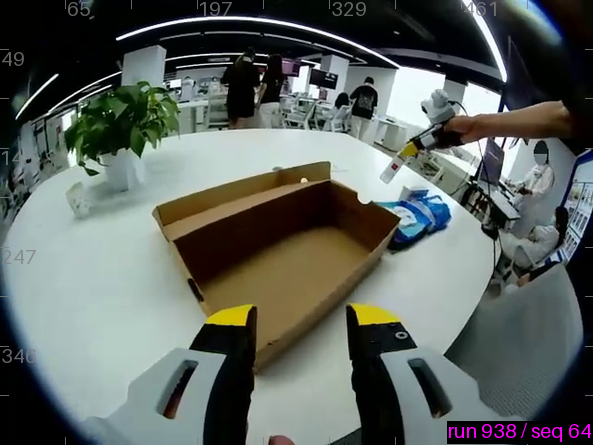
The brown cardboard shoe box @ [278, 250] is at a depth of 32.0 cm.
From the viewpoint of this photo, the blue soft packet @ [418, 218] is 41.5 cm away.
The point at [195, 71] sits 418.9 cm from the camera.
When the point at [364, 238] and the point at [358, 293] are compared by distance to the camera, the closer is the point at [358, 293].
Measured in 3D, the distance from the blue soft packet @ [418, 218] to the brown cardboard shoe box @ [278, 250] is 33.6 cm.
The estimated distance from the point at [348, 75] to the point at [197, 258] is 778.6 cm.
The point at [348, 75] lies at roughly 558.1 cm from the camera.
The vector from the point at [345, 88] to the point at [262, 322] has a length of 754.1 cm.
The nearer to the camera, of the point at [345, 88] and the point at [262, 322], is the point at [262, 322].
